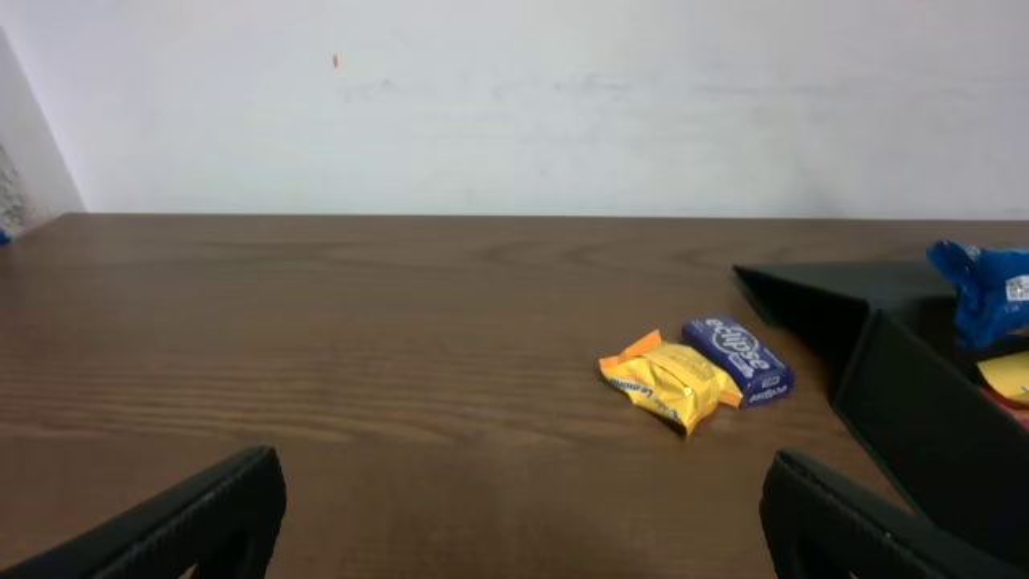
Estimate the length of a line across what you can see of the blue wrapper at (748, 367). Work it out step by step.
Actual size ≈ 7.2 cm
Opposite edges: (706, 319), (774, 397)
Size in pixels = √((774 − 706)² + (397 − 319)²) = 103 px
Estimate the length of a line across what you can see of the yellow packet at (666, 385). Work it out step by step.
Actual size ≈ 5.0 cm
Opposite edges: (649, 409), (693, 350)
Size in pixels = √((693 − 649)² + (409 − 350)²) = 74 px
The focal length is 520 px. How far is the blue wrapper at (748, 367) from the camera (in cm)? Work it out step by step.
Distance = focal length × actual size ÷ size in pixels = 520 × 7.2 ÷ 103 = 36.3 cm
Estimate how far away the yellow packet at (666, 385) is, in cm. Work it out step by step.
Distance = focal length × actual size ÷ size in pixels = 520 × 5.0 ÷ 74 = 35.1 cm
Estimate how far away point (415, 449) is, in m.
0.314
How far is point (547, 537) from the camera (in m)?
0.265
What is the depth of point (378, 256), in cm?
52.8
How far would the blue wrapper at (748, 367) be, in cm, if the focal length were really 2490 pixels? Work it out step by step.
Distance = focal length × actual size ÷ size in pixels = 2490 × 7.2 ÷ 103 = 174.1 cm
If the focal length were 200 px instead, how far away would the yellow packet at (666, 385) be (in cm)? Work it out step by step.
Distance = focal length × actual size ÷ size in pixels = 200 × 5.0 ÷ 74 = 13.5 cm
